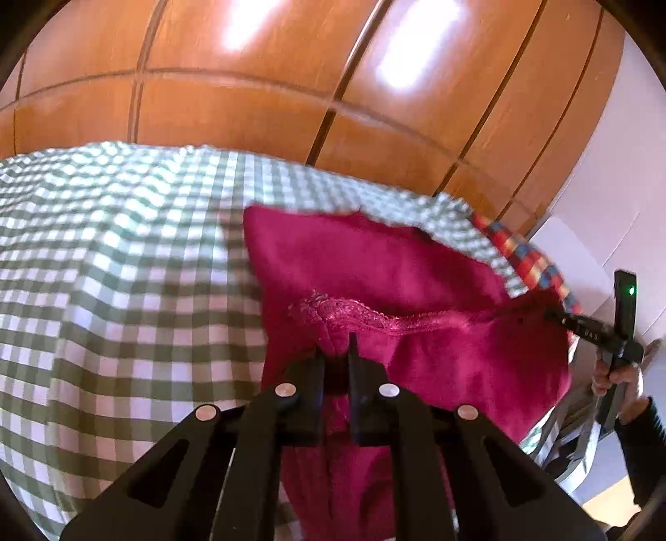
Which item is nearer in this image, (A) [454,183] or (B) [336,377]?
(B) [336,377]

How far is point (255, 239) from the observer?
0.223 m

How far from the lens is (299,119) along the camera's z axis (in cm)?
43.3

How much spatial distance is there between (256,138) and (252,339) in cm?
41.9

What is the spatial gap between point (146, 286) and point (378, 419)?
20.2 cm

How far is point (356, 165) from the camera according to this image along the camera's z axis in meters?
0.550

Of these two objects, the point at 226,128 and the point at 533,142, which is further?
the point at 533,142

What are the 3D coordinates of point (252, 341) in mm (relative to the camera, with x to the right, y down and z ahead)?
(-62, 47, 184)

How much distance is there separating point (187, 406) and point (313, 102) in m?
0.513

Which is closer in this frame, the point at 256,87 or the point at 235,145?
the point at 256,87

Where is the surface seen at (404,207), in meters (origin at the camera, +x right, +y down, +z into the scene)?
(0.146, -0.146, 0.498)

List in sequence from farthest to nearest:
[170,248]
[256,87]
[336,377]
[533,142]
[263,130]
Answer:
[533,142], [263,130], [256,87], [170,248], [336,377]

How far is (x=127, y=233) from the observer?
188 mm

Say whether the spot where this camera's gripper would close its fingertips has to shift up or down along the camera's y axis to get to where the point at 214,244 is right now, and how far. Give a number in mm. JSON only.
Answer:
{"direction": "up", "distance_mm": 69}

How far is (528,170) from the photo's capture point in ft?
2.299

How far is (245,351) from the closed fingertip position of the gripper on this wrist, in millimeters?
81

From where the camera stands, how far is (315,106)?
0.421m

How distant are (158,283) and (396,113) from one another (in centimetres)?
54.8

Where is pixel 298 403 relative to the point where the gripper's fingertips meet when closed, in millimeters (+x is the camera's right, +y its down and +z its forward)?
(-11, 4, -58)

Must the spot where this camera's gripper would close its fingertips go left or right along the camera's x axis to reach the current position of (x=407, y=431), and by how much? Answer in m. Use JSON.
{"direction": "right", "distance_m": 0.020}

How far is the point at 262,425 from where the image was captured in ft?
0.197

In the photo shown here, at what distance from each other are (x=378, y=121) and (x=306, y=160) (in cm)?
18.1

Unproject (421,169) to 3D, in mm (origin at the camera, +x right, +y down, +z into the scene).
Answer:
(232, -288, 605)

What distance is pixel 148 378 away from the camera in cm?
12.8

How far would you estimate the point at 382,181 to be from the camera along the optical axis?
0.602 metres

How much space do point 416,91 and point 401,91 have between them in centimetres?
3.9

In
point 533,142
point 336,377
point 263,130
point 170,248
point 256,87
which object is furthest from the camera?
point 533,142
